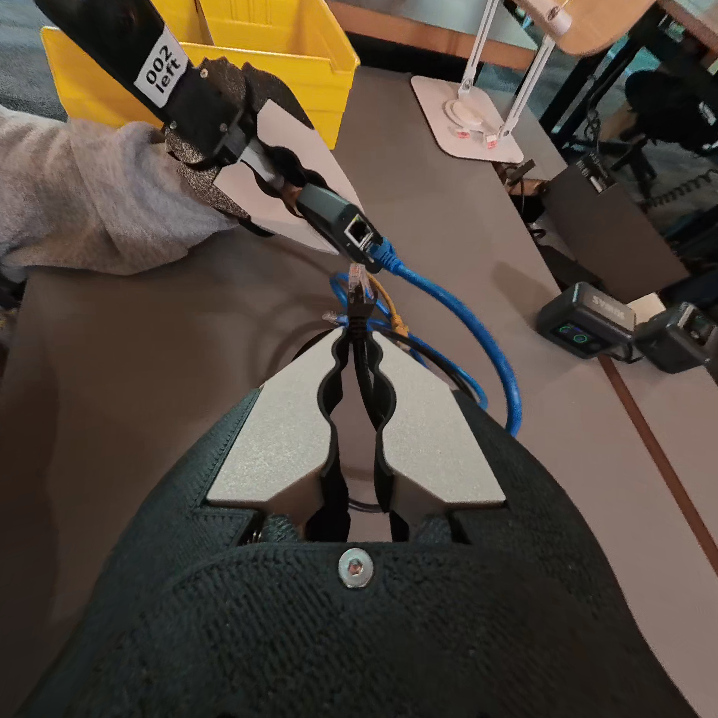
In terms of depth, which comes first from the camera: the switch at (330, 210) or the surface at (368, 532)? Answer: the switch at (330, 210)
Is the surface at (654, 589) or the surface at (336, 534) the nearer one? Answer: the surface at (336, 534)
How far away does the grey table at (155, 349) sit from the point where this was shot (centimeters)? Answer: 26.0 centimeters
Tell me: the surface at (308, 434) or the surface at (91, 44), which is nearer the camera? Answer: the surface at (308, 434)
